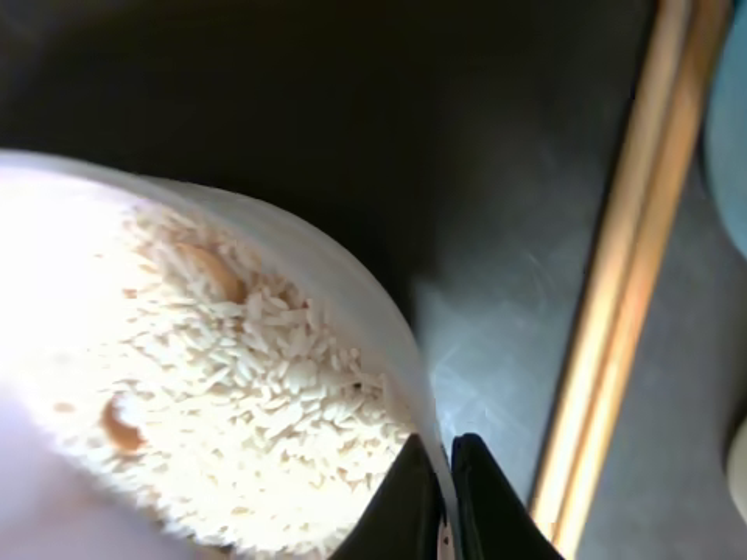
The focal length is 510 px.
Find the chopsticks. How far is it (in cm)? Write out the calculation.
Location: (623, 265)
Opposite edges: (588, 264), (656, 282)
Apparent size = √((656 − 588)² + (282 − 264)²) = 70 px
Actual size ≈ 1.8 cm
Distance = focal length × actual size ÷ apparent size = 510 × 1.8 ÷ 70 = 13.1 cm
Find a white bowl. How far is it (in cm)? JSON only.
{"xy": [31, 313], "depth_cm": 10.5}
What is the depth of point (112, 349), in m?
0.109
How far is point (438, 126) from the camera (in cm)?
11.0
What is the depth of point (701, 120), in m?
0.112
